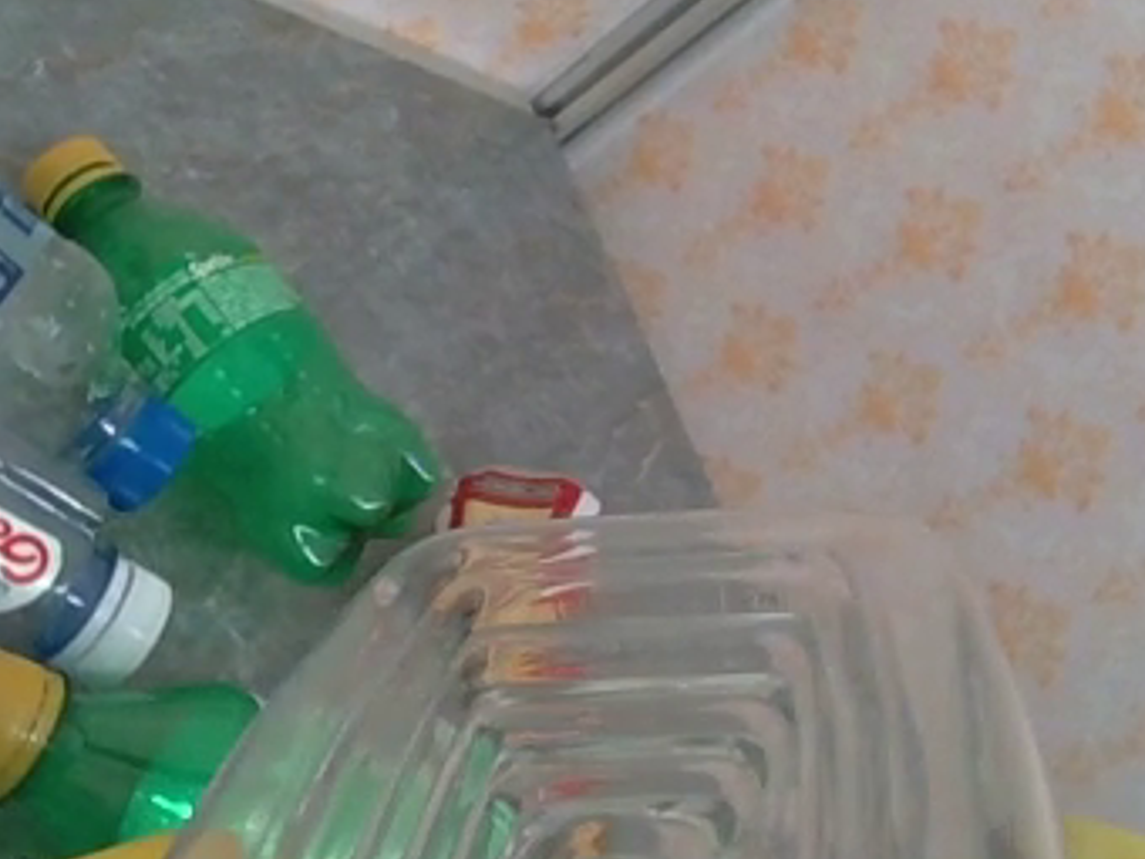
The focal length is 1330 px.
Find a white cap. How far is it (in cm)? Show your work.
Location: (129, 618)
Edges: (83, 683), (156, 573)
Size in the image = √((156 − 83)² + (683 − 573)²) = 132 px
True size ≈ 3.2 cm
Distance from the camera = focal length × true size ÷ size in the image = 1330 × 3.2 ÷ 132 = 32.2 cm
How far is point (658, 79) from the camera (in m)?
0.822
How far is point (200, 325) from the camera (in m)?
0.387
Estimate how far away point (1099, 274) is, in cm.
68.1
